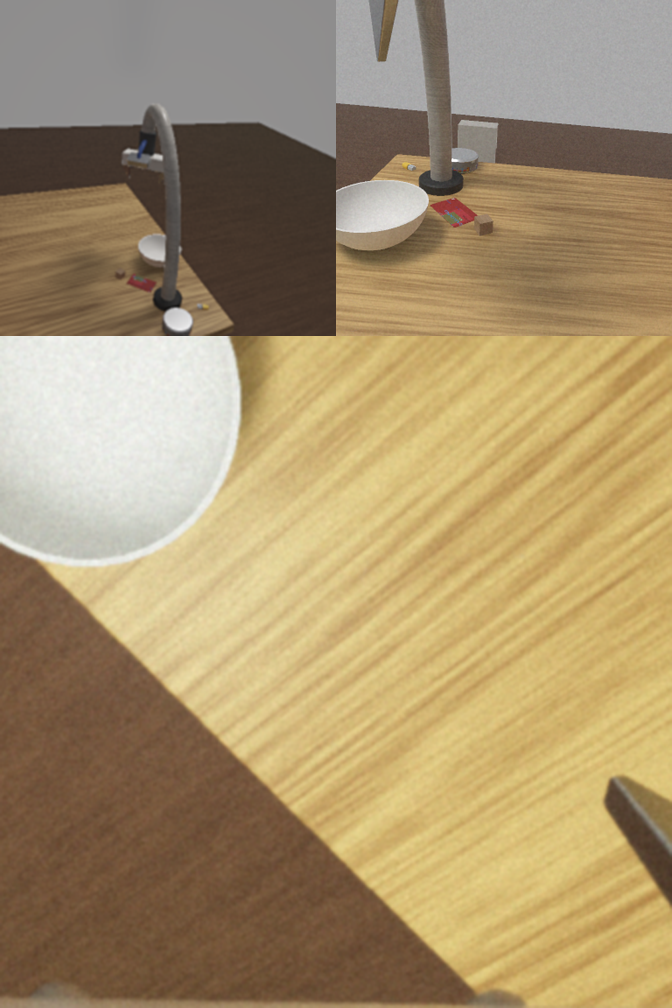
Q: How far does the bowl at x=68, y=382 lie from the point of view of this shot in m? Reply in plain English.
A: Looks like 0.316 m.
Q: How far does the surface at x=242, y=809 lie from the point of view of this shot in m? Reply in plain English.
A: Looks like 1.583 m.
Q: How far does the surface at x=68, y=525 lie from the point of view of this shot in m? Reply in plain English.
A: Looks like 0.320 m.
